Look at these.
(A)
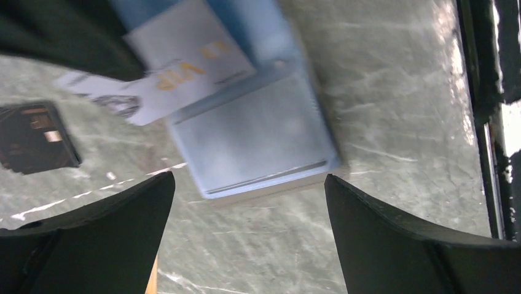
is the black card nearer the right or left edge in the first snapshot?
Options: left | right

left

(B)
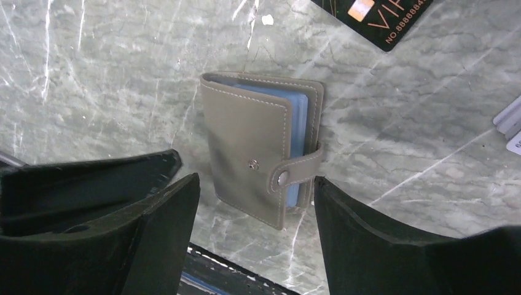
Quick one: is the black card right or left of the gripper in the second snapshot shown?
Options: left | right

right

